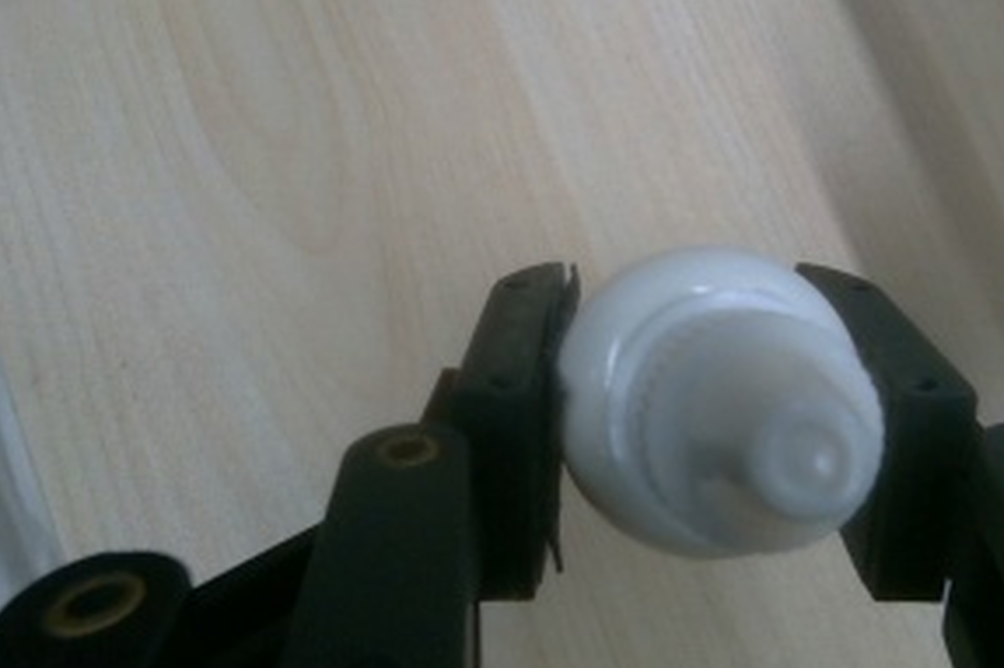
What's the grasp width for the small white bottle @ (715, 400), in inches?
1.2 in.
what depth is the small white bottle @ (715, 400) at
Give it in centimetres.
6.9 cm.
